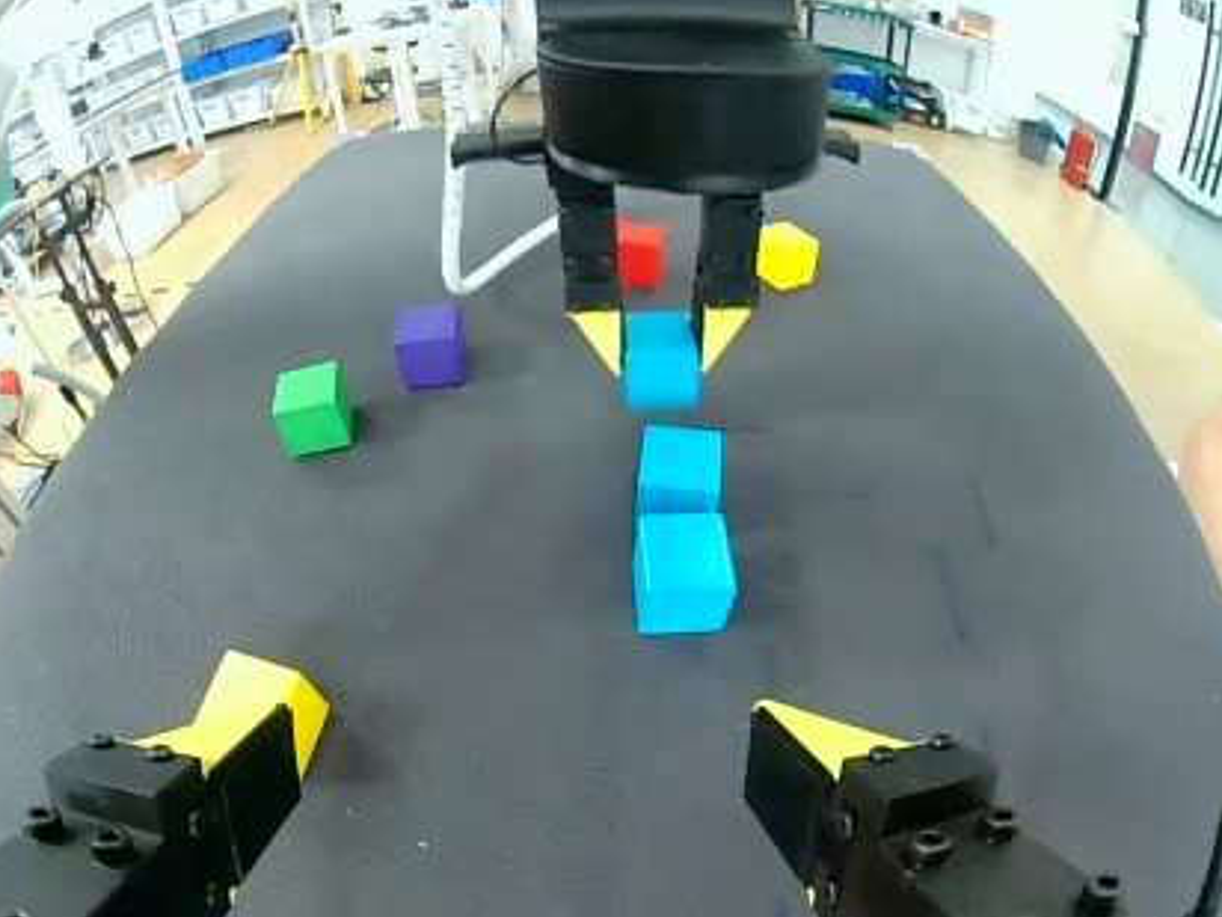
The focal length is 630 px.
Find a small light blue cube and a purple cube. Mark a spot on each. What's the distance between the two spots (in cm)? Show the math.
Small light blue cube: pixel (659, 342), depth ≈ 24.8 cm
Purple cube: pixel (428, 333), depth ≈ 28.9 cm
Gap across the image ≈ 10.3 cm
Depth gap = 28.9 − 24.8 = 4.1 cm
Straight-line distance = √(gap across the image² + depth gap²) = √(10.3² + 4.1²) = 11.1 cm
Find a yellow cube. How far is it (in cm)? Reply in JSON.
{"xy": [784, 259], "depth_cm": 33.8}
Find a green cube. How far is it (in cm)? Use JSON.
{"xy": [309, 396], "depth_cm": 26.6}
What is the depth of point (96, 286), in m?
1.176
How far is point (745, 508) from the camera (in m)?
0.246
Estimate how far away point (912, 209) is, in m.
0.438
